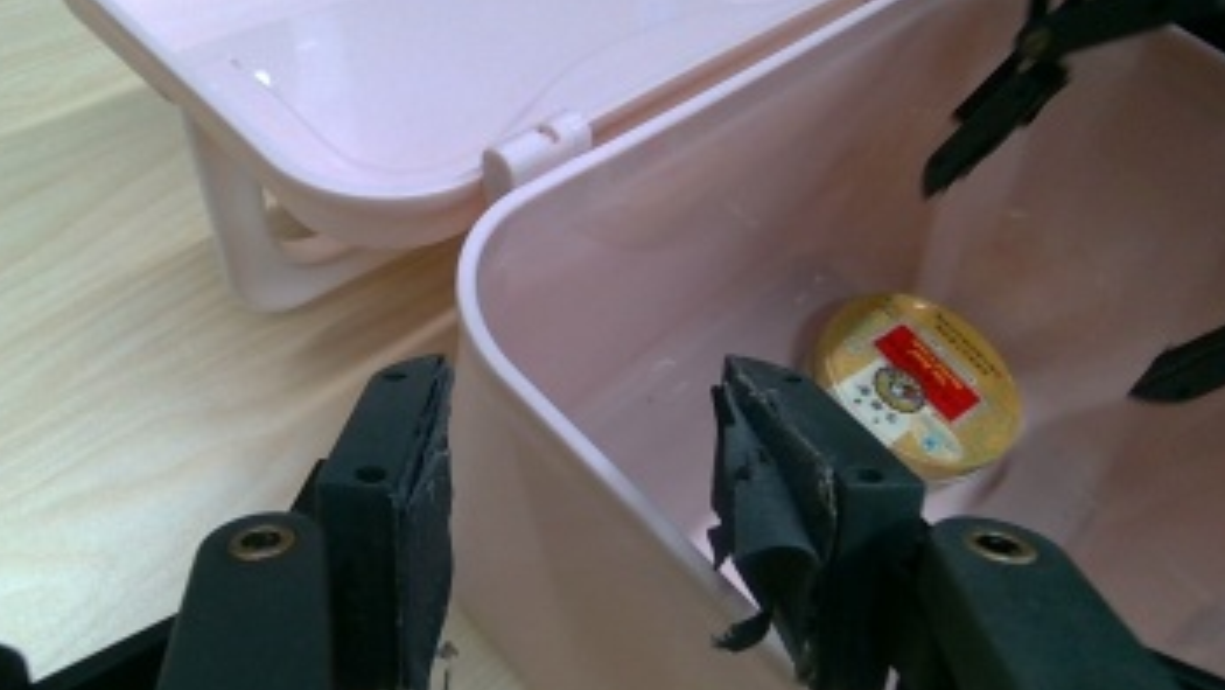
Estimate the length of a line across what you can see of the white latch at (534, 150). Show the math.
True size ≈ 2.1 cm
Opposite edges: (485, 177), (587, 122)
Size in pixels = √((587 − 485)² + (177 − 122)²) = 116 px
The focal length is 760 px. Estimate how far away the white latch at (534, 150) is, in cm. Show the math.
Distance from the camera = focal length × true size / size in pixels = 760 × 2.1 / 116 = 13.8 cm
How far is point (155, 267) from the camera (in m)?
0.261
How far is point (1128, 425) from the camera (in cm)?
25.1
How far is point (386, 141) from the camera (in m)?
0.178
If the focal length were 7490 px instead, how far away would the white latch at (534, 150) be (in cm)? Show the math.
Distance from the camera = focal length × true size / size in pixels = 7490 × 2.1 / 116 = 135.6 cm
